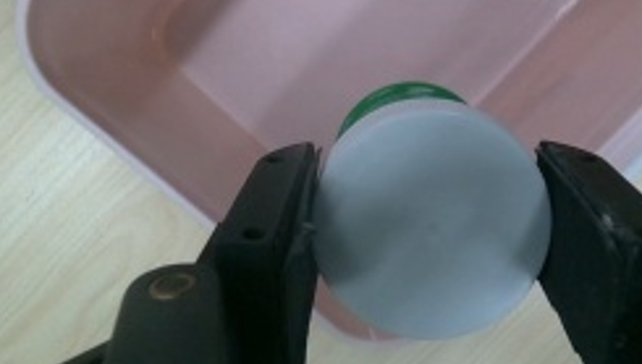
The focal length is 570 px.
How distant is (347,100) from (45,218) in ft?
0.543

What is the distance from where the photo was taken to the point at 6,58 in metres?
0.285

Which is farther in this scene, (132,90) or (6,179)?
(6,179)

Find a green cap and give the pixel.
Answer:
(402,98)

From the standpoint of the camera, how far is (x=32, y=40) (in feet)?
0.540

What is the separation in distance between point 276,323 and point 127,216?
24.6 centimetres

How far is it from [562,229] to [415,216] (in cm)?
2.3

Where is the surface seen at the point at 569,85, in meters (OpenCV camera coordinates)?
(0.103, -0.040, 0.225)

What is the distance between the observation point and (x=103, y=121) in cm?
17.2

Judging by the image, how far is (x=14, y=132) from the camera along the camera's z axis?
29.3 cm

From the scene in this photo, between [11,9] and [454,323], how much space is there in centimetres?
27.0

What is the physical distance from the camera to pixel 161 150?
0.613 ft

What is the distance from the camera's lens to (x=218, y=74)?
0.288 meters

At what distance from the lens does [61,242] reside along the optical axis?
30.8 cm

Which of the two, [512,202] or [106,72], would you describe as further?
[106,72]

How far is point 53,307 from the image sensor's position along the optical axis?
31.7 cm

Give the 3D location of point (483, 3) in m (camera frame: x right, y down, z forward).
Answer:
(0.084, -0.092, 0.282)

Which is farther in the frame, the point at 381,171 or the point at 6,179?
the point at 6,179
